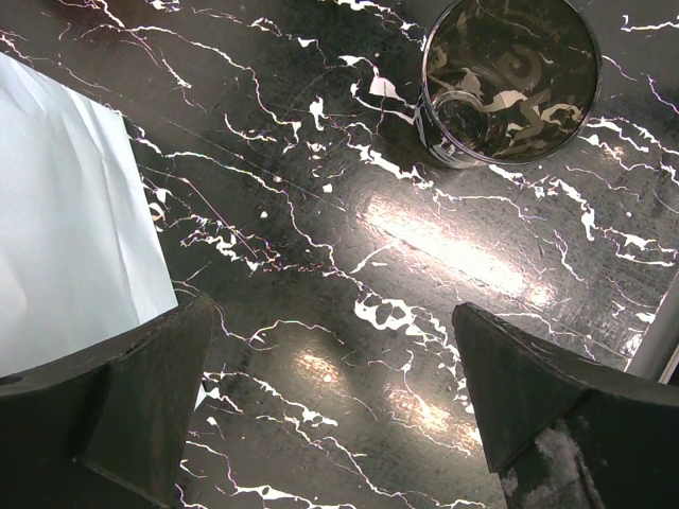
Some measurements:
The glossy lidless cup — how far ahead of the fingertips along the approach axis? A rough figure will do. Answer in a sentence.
Measured along the approach axis, the fingertips are short of the glossy lidless cup by 174 mm.
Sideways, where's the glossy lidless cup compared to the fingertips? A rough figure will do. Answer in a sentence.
The lateral offset of the glossy lidless cup from the gripper fingertips is 106 mm to the right.
